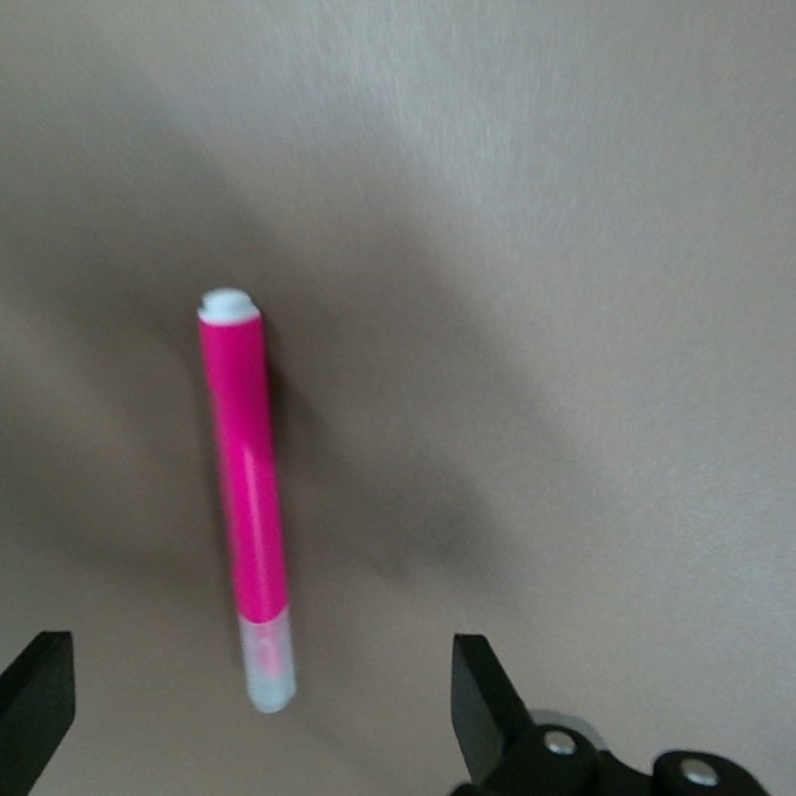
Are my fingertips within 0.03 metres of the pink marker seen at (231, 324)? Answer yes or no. No
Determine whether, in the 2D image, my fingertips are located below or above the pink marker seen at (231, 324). Below
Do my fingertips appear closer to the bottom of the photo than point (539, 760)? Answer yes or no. No
